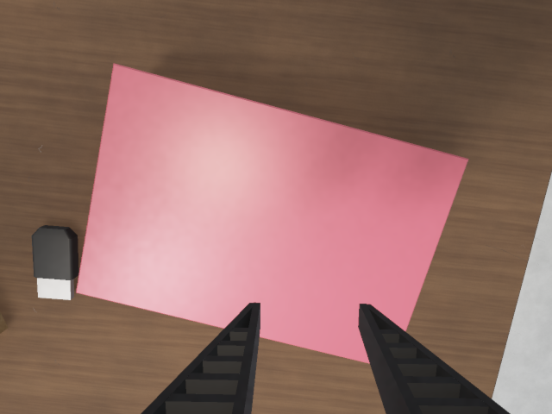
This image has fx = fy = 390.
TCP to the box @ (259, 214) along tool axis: 3.2 inches
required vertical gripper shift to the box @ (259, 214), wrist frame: 0.8 inches up
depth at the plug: 10.9 inches
